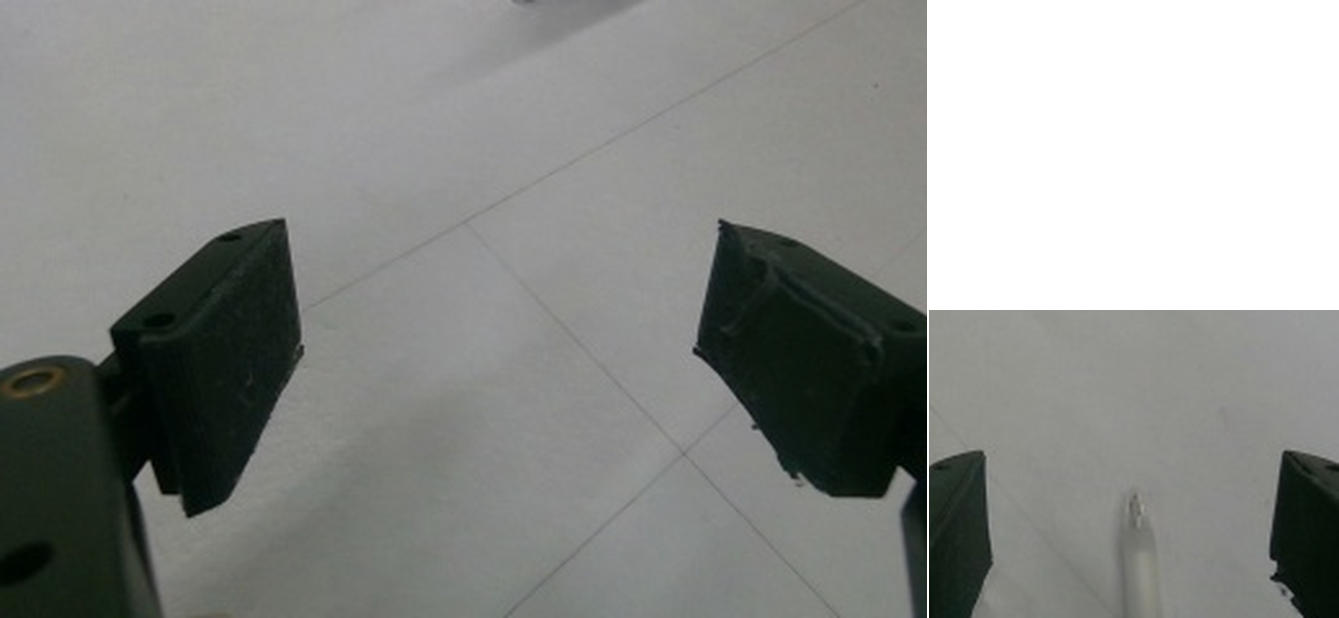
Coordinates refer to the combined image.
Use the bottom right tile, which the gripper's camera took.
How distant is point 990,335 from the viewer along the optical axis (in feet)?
0.711

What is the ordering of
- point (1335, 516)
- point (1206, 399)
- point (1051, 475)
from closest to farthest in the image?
point (1335, 516), point (1051, 475), point (1206, 399)

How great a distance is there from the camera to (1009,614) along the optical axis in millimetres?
171

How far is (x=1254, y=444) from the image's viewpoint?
0.207 m

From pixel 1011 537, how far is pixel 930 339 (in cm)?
9.5

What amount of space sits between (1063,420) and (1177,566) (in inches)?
2.79

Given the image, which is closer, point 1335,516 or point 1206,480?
point 1335,516

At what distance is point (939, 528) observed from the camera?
7.2 cm

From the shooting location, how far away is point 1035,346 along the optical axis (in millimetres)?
216

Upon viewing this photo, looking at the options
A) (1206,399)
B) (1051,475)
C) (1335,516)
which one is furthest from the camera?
(1206,399)

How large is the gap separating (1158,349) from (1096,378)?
0.030 meters

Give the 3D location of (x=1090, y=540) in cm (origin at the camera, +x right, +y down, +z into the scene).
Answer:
(-1.6, 2.7, 18.5)

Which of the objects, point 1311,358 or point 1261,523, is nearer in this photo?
point 1261,523

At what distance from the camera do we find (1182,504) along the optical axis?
0.637 ft

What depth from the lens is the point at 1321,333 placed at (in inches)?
9.23

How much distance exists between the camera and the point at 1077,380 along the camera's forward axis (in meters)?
0.212

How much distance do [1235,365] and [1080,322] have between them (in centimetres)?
6.9

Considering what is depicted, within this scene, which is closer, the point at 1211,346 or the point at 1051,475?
the point at 1051,475

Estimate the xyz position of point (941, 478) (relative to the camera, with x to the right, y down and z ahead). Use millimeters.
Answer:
(-33, 2, 86)

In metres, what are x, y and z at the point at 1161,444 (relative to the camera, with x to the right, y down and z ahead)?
(0.010, -0.007, 0.203)

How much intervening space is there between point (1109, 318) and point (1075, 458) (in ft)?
0.228

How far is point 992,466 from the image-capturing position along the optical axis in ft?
0.630

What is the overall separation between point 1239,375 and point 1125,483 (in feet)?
0.227
